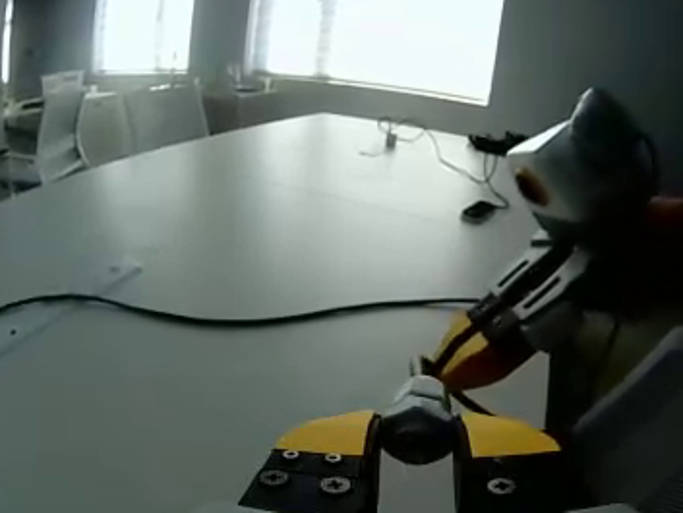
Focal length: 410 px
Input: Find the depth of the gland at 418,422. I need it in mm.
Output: Its depth is about 111 mm.
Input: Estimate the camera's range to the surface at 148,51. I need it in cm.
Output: About 340.9 cm.
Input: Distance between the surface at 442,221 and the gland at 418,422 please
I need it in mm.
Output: Somewhere around 756 mm.
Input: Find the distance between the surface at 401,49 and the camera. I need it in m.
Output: The depth is 2.307 m.
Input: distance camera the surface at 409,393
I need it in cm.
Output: Its depth is about 12.8 cm.
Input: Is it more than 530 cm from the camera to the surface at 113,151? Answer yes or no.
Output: no
